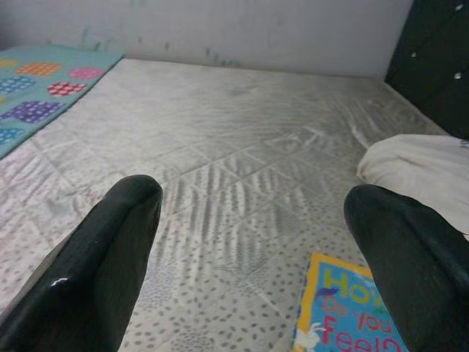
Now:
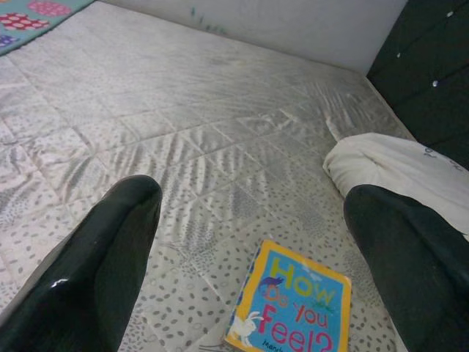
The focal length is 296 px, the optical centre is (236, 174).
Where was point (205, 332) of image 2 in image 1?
[271, 347]
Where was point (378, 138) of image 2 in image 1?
[408, 138]
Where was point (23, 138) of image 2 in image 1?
[81, 187]
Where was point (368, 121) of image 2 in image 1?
[395, 123]
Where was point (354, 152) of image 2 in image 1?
[386, 155]
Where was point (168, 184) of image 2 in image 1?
[212, 211]
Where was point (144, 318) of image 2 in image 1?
[211, 339]
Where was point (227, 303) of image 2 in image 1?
[287, 317]
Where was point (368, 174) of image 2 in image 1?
[405, 174]
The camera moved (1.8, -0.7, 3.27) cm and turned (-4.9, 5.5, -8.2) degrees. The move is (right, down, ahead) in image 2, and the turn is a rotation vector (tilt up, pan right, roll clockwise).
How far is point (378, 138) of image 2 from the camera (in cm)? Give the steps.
In image 1: (408, 138)
Lens distortion: small
With the camera's turn undone = (408, 138) rotated by (4.9, -5.5, 8.2) degrees = (378, 137)
Disparity in y = 137 - 138 = -1 px, too small to triangulate
Estimated depth ≈ 70.7 cm
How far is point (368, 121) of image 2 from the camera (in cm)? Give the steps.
In image 1: (395, 123)
Lens distortion: small
With the camera's turn undone = (395, 123) rotated by (4.9, -5.5, 8.2) degrees = (369, 120)
Disparity in x = 369 - 368 = 1 px, too small to triangulate
Estimated depth ≈ 107.5 cm
